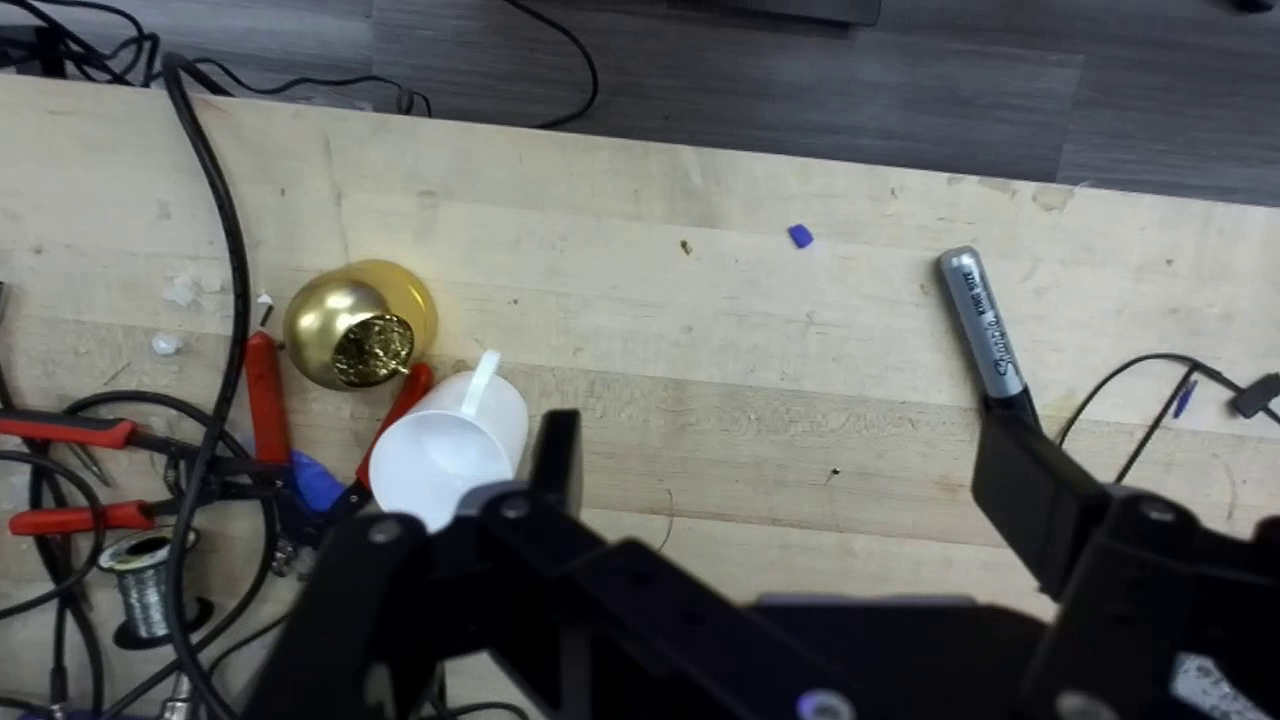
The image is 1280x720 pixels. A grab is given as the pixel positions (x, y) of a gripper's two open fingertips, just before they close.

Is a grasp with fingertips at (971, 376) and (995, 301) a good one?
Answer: No

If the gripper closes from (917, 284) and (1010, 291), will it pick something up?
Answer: Yes

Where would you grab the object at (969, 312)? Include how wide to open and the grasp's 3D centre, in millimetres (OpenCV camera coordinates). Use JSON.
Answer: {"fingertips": [[944, 341], [1011, 311]], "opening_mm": 41, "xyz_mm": [196, -21, 431]}

